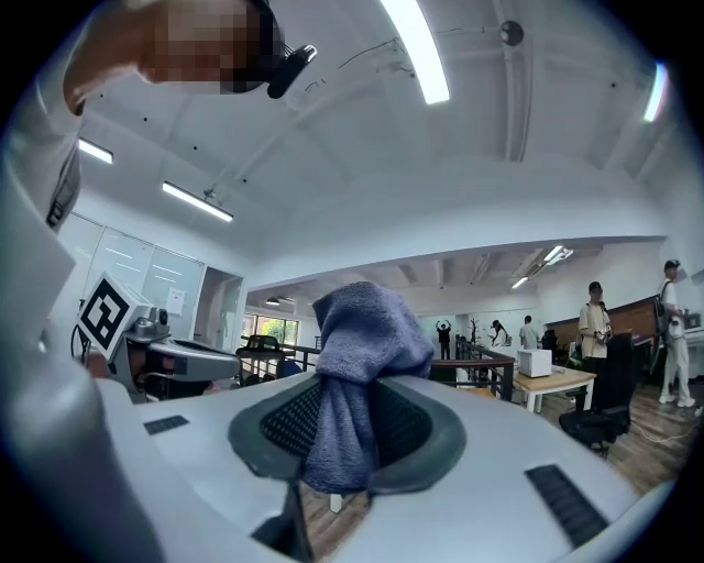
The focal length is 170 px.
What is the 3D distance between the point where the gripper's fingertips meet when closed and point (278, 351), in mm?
1874

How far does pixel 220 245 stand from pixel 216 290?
5.991 feet

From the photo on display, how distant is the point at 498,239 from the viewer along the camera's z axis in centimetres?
137.9

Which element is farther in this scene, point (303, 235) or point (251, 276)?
point (251, 276)

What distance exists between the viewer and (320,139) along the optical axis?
187.4 cm

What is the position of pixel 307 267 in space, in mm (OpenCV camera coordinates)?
(-737, -326, 2680)

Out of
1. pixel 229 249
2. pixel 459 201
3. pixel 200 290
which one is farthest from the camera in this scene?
pixel 229 249

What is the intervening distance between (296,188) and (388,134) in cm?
180.2

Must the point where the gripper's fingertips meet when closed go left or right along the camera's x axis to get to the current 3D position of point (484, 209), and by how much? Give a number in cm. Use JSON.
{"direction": "right", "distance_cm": 156.8}

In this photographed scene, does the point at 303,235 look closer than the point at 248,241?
Yes

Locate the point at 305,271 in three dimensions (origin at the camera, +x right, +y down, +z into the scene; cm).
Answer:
(-77.5, -27.2, 268.3)

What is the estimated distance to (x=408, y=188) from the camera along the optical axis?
2.125 meters

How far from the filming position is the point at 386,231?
2119 millimetres

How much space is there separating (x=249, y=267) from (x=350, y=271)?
2678mm

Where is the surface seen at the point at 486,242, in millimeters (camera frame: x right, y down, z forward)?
(1431, -479, 1444)

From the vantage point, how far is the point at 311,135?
5.961 ft

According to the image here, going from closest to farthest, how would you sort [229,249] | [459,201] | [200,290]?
[459,201]
[200,290]
[229,249]

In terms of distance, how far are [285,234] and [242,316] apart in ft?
6.707

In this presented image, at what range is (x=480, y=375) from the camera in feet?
7.443

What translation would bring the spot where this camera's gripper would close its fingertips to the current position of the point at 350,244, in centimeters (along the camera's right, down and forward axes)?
(-1.6, -67.5, 225.2)

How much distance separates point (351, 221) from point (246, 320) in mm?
5796

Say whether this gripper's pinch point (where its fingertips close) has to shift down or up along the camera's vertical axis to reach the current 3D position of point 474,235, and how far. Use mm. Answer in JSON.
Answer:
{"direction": "up", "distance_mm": 620}

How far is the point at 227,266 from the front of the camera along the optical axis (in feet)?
10.119

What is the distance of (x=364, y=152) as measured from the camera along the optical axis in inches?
81.69

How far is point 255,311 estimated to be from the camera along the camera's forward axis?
574.3cm

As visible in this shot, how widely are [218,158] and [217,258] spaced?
6.375ft

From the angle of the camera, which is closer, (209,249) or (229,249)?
(209,249)
